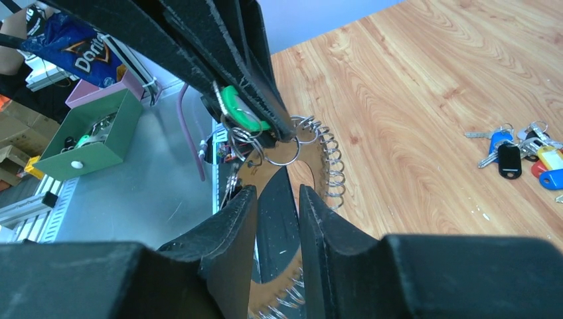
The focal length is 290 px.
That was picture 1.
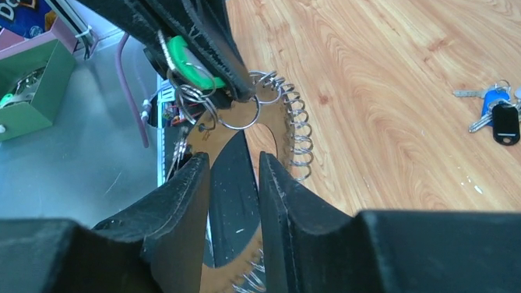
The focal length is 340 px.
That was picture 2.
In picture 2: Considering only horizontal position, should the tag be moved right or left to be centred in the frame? left
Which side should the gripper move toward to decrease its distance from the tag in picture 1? right
